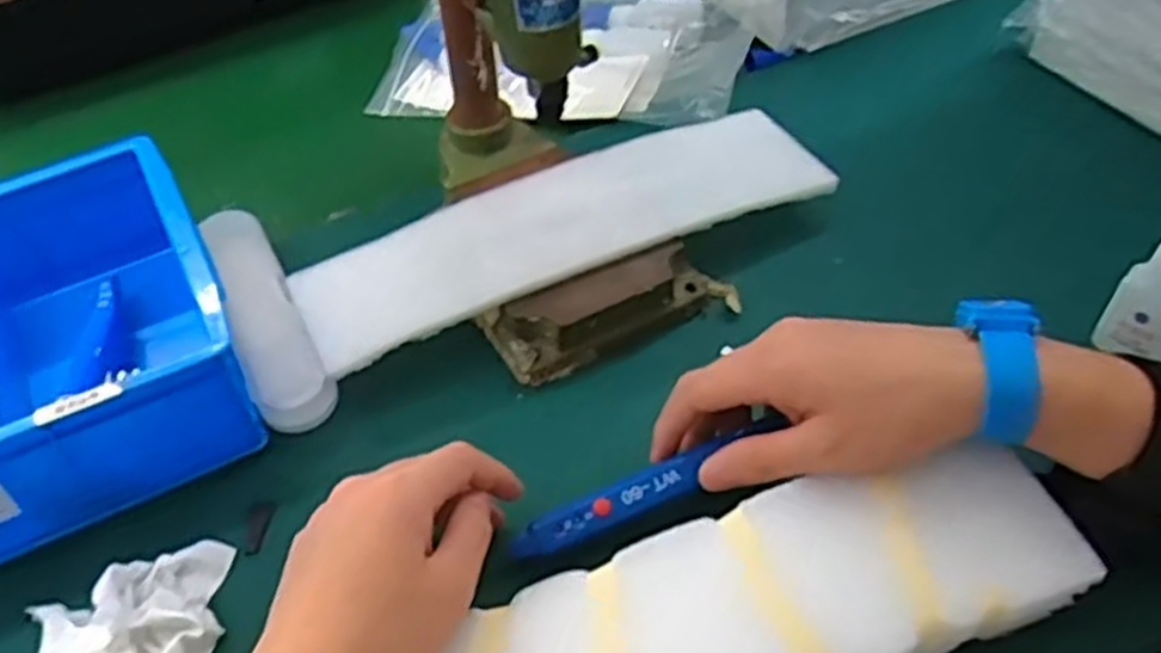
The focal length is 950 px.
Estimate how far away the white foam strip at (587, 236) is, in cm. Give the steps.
Opposite edges: (307, 326), (797, 141)
Actual span ≈ 31.9 cm
Apparent span = √((797 - 307)² + (326 - 141)²) = 524 px
Depth = focal length × actual span / apparent span = 950 × 31.9 / 524 = 57.8 cm
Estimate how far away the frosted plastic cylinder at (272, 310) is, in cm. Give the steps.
Opposite edges: (212, 215), (312, 430)
Actual span ≈ 14.5 cm
Apparent span = √((312 - 212)² + (430 - 215)²) = 237 px
Depth = focal length × actual span / apparent span = 950 × 14.5 / 237 = 58.1 cm
